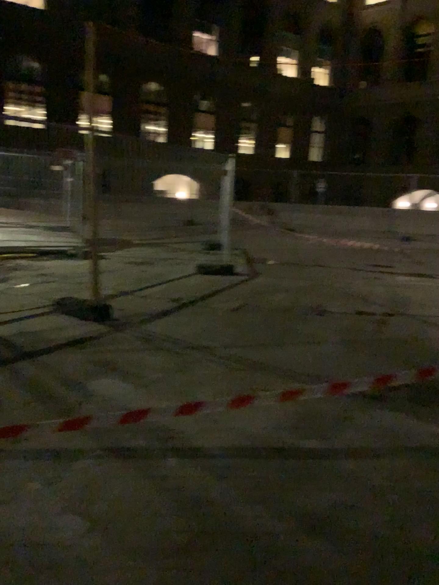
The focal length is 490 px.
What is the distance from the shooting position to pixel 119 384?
3461 mm

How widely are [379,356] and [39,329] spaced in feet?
10.2

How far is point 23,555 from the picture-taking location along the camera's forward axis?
185cm

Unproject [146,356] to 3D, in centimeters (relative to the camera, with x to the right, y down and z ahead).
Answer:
(-60, 58, 401)

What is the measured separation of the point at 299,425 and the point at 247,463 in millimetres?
600

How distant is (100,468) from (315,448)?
1.17 meters

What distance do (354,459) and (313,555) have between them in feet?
2.68

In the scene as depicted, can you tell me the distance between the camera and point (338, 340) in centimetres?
459

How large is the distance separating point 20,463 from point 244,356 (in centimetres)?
208

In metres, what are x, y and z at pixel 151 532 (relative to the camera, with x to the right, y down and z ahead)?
(-0.28, 1.01, 1.99)

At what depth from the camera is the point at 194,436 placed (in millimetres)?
2795

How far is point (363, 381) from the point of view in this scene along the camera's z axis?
3715 mm

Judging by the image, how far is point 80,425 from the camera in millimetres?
2869

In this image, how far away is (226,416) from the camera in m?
3.10

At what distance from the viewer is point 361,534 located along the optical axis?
2027mm

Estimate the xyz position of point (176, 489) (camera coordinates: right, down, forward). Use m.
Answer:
(-0.20, 0.95, 2.28)

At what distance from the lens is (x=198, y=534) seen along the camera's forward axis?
1.99 metres

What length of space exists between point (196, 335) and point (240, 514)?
2.54m
